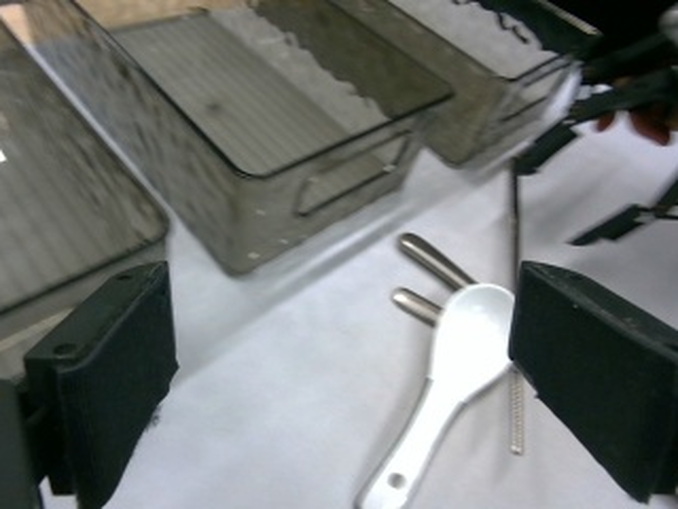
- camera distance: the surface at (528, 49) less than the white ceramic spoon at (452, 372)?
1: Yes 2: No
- 2: No
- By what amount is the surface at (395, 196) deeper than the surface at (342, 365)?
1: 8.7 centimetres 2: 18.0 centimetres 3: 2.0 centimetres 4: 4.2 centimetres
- 1: 8.7 centimetres
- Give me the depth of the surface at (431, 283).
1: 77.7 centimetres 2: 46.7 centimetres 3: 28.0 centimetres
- 3: 28.0 centimetres
